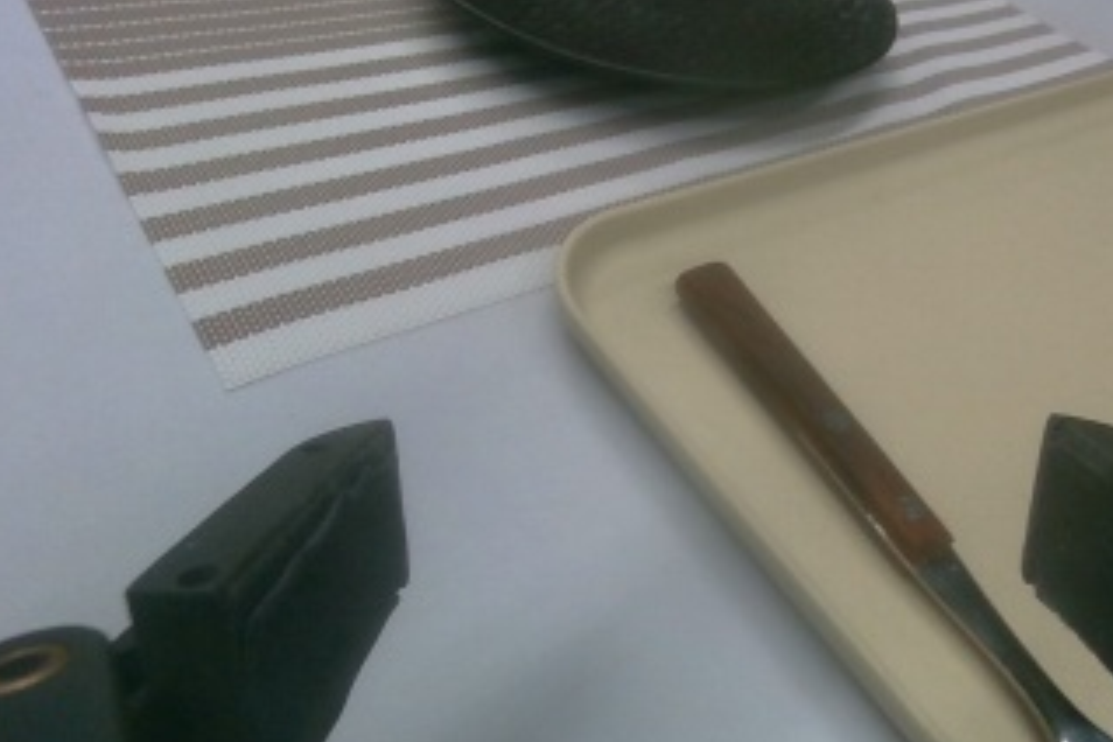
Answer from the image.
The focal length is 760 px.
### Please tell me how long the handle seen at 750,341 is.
At its longest, the handle seen at 750,341 measures roughly 9.7 cm.

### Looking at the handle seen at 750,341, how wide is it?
The handle seen at 750,341 has a width of 1.4 cm.

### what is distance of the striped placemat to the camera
Looking through the camera, the striped placemat is about 24.3 cm away.

